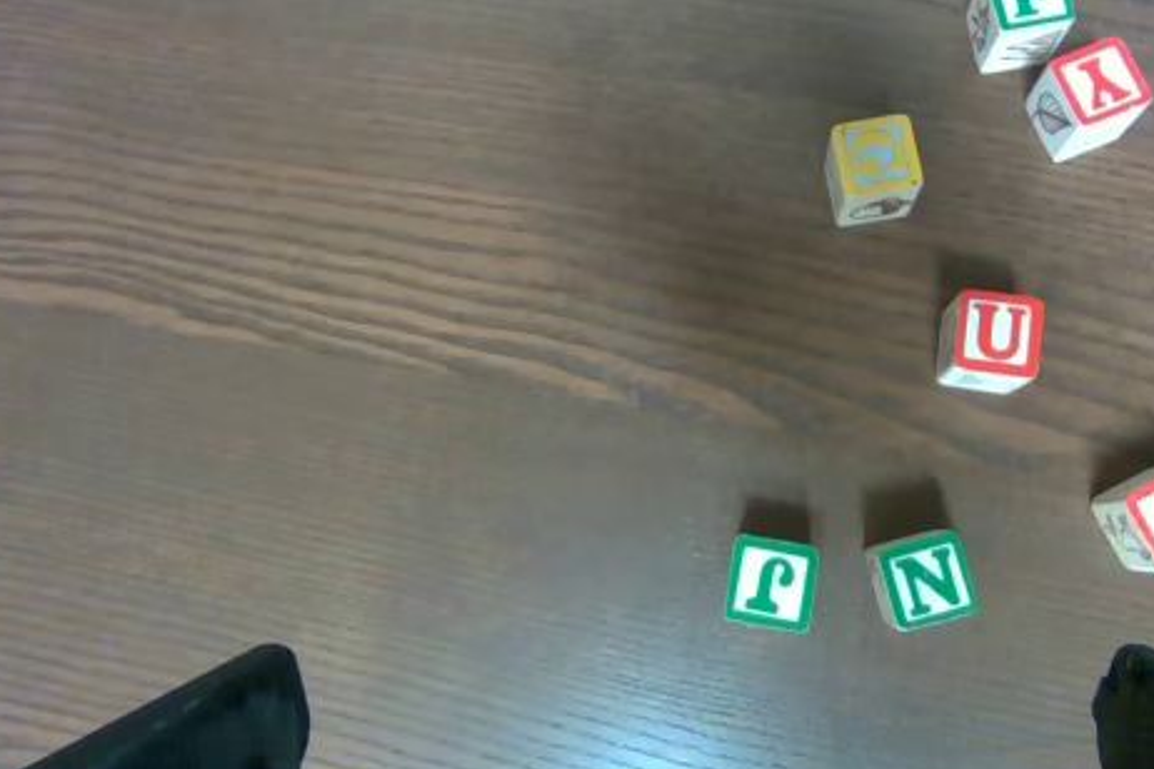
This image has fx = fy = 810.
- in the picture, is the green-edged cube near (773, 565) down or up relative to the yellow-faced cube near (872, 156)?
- Down
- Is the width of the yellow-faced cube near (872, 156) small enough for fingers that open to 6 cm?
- Yes
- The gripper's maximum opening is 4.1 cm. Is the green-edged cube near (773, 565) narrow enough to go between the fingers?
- Yes
